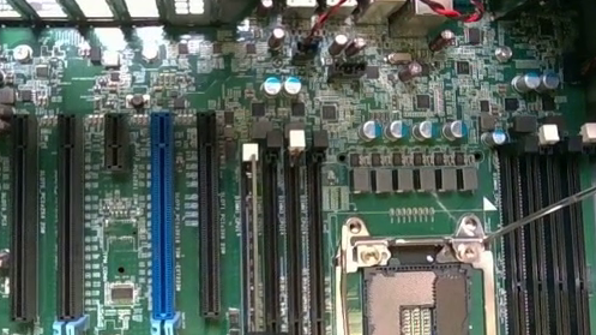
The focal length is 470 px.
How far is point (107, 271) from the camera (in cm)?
21.3
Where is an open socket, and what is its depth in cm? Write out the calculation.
Position in the image: (417, 317)
Edge pixels: (336, 319), (496, 316)
Apparent size = sqrt((496 - 336)^2 + (319 - 316)^2) = 160 px
Real size ≈ 7.7 cm
Distance from the camera = focal length * real size / apparent size = 470 * 7.7 / 160 = 22.6 cm
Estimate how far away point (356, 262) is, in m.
0.216
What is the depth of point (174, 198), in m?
0.214
